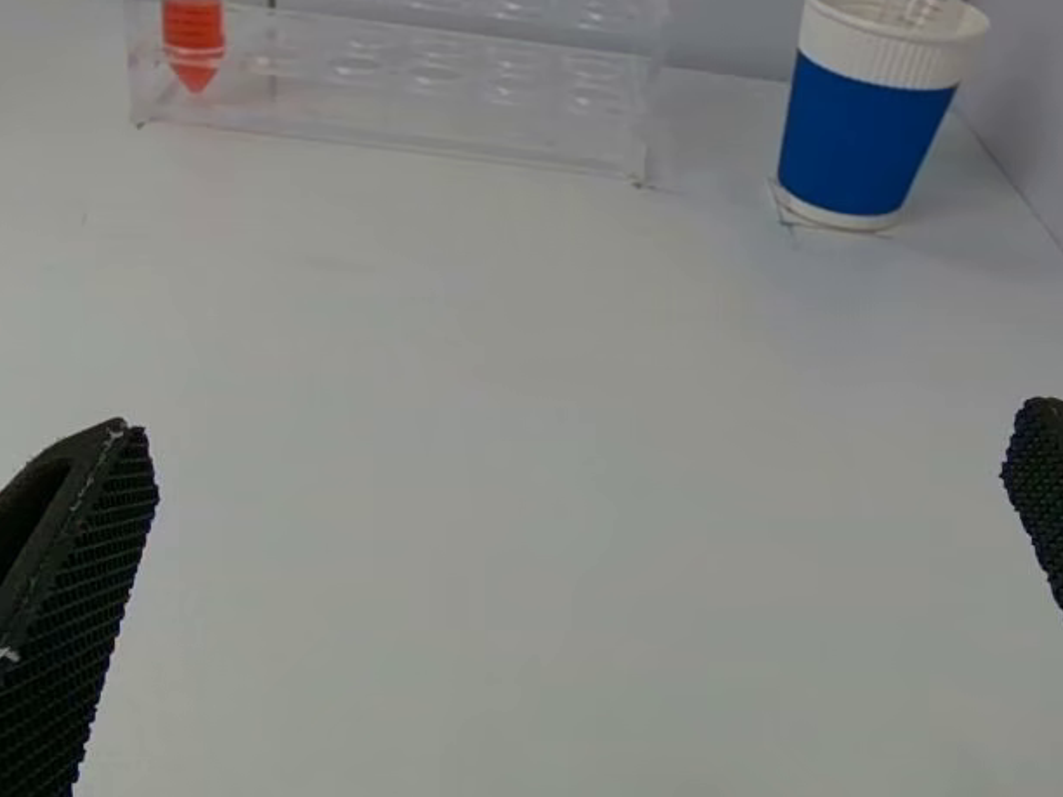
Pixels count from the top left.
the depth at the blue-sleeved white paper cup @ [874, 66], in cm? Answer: 45.2 cm
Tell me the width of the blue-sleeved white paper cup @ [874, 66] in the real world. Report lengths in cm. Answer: 6.3 cm
